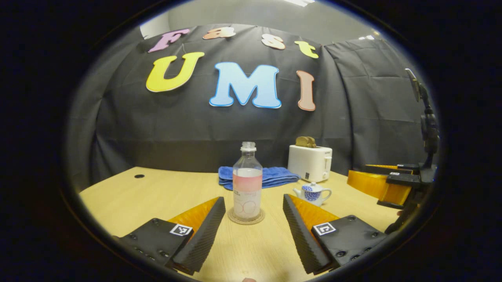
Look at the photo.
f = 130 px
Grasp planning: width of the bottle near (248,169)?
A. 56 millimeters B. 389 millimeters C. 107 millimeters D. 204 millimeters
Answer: A
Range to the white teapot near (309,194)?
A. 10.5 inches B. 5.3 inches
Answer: A
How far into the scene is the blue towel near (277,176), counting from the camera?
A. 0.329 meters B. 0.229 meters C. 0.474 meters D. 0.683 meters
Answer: C
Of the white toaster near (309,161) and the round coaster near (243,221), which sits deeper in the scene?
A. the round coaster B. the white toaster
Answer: B
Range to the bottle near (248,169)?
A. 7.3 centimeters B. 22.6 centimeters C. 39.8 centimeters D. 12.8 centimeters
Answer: B
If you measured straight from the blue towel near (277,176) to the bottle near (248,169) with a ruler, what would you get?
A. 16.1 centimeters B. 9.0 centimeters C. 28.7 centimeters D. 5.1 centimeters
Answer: C
